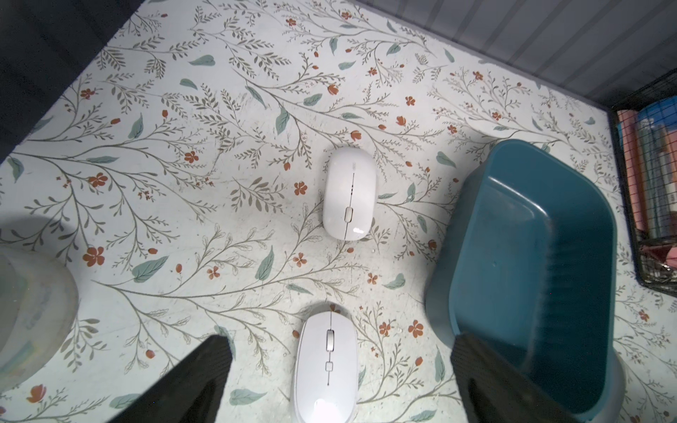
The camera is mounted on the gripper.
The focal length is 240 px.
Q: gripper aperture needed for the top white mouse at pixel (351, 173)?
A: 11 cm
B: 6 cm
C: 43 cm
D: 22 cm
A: B
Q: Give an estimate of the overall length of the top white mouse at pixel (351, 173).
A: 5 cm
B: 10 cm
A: B
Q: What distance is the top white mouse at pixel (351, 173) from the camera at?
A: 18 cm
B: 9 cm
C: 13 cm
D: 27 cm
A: D
